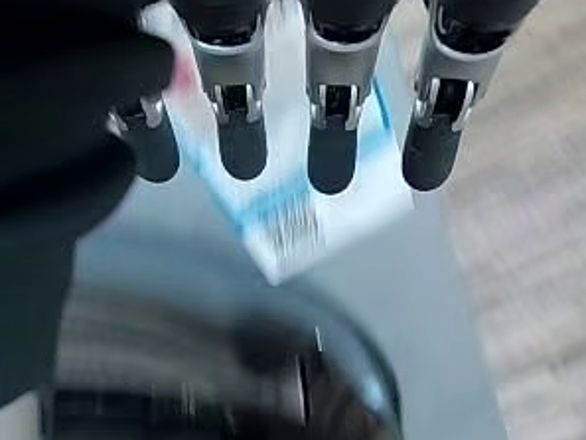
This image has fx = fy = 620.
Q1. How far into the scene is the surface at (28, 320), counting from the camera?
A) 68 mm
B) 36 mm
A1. A)

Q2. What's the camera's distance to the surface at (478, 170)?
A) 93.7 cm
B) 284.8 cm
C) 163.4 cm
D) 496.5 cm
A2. A)

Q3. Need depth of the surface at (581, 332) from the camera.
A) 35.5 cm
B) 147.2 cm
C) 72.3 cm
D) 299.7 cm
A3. C)

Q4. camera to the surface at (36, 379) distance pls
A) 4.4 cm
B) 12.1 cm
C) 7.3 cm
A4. C)

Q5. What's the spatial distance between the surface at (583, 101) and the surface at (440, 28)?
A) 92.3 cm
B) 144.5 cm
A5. A)

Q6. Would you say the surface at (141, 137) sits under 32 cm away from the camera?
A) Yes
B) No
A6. A)

